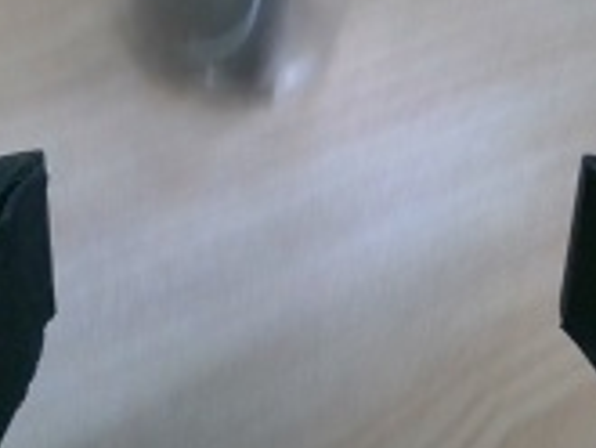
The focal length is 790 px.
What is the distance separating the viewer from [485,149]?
172 millimetres

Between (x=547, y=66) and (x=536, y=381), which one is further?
(x=547, y=66)

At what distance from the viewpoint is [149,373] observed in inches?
5.20

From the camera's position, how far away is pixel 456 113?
17.6 centimetres

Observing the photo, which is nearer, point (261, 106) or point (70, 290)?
point (70, 290)

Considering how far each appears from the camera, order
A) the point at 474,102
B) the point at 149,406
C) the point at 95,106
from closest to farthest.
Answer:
the point at 149,406
the point at 95,106
the point at 474,102

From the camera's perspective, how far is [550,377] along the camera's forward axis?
0.485ft

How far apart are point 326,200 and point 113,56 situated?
56mm

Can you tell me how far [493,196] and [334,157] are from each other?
0.034 meters

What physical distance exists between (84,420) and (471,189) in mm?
90

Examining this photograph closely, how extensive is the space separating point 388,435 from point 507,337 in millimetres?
31

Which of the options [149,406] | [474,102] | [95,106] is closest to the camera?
[149,406]

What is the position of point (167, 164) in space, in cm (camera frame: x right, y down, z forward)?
(-2.6, -1.2, 15.4)

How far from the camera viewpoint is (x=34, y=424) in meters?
0.124

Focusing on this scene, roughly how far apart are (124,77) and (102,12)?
2.0 centimetres

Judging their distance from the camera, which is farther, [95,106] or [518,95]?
[518,95]

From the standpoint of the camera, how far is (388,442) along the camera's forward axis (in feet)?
0.443

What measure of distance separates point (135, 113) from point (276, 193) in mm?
33

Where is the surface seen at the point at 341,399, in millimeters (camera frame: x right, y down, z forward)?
(7, 29, 137)

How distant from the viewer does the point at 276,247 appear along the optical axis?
0.150m

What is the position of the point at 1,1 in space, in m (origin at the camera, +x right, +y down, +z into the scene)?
(-0.066, -0.049, 0.166)

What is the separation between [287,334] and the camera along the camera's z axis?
0.462ft

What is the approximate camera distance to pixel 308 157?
16.2cm
